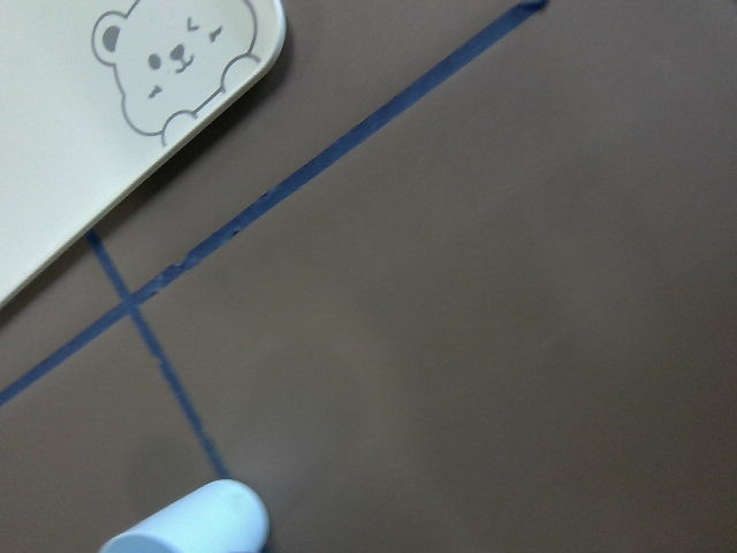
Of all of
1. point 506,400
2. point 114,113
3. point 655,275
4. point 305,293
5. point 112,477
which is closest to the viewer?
point 655,275

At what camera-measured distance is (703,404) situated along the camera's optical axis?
27.9 cm

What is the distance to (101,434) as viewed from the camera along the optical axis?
392 mm

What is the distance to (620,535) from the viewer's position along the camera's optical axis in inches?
11.71

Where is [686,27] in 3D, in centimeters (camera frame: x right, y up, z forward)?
(15.7, 12.3, 26.3)

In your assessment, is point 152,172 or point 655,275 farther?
point 152,172

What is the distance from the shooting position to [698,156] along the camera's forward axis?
0.879 ft

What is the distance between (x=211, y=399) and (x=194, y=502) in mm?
66

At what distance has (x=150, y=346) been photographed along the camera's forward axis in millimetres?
372

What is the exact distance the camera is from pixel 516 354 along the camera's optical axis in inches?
11.95

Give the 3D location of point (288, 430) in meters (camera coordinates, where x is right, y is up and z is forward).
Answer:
(-0.053, -0.102, 0.349)

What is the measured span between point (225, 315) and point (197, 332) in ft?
0.082

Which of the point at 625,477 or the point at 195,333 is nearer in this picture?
the point at 625,477

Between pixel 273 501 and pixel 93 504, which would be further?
pixel 93 504

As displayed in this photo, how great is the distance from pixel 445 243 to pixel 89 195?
0.819ft

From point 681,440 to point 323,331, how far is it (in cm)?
20.9

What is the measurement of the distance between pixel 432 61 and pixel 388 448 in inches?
9.10

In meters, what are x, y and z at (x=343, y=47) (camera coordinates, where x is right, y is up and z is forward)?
(-0.015, 0.133, 0.312)

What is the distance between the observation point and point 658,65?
0.268 metres

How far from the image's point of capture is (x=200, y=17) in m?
0.333

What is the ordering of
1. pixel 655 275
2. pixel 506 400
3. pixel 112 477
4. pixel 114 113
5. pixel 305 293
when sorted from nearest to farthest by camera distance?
1. pixel 655 275
2. pixel 506 400
3. pixel 305 293
4. pixel 114 113
5. pixel 112 477

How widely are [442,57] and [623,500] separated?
0.267 meters

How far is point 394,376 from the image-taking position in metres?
0.325
